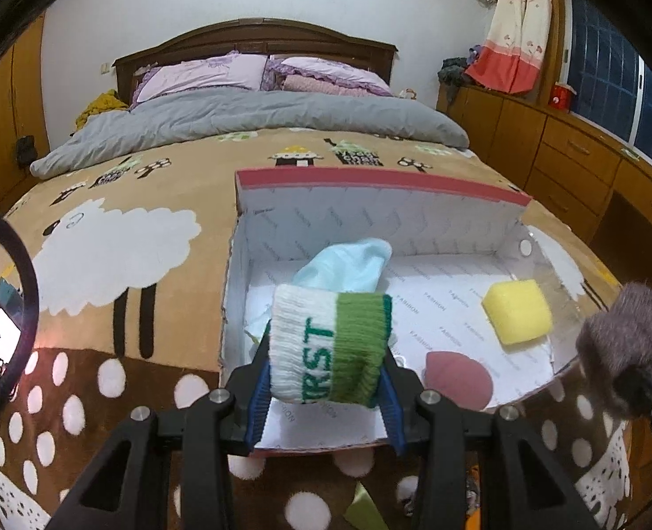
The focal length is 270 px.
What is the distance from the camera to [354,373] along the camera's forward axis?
9.8cm

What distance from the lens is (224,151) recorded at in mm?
558

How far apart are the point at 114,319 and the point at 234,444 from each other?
0.182 m

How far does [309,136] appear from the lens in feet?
2.234

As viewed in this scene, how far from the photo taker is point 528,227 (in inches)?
15.82

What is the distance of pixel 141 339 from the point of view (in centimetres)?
16.5

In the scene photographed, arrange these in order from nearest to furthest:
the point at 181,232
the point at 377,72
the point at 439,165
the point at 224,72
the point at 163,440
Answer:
the point at 163,440 < the point at 181,232 < the point at 439,165 < the point at 224,72 < the point at 377,72

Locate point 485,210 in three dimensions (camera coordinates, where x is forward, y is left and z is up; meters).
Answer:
(0.224, -0.152, 0.053)

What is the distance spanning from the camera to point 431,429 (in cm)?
6.3

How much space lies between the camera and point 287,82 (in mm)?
1123

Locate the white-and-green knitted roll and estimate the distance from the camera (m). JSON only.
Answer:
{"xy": [329, 349], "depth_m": 0.098}

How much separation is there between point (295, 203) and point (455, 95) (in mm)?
2161

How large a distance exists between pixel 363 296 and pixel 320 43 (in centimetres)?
209.6

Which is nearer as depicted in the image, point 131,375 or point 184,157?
point 131,375

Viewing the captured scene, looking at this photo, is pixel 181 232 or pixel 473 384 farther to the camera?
pixel 181 232

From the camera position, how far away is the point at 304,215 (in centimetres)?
21.0

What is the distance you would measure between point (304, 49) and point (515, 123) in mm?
1485

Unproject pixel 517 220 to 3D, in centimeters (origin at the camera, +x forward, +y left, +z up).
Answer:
(23.3, -20.3, 4.9)
